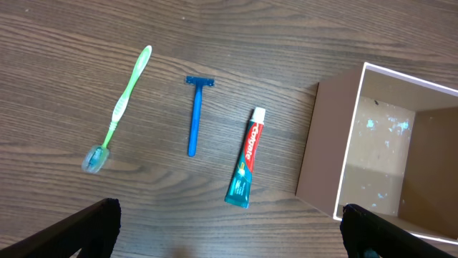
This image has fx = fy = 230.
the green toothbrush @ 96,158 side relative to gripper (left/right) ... left
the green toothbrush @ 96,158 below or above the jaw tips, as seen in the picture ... above
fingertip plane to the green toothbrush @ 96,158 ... 0.180 m
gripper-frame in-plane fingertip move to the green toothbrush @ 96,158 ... 0.172 m to the left, then 0.091 m down
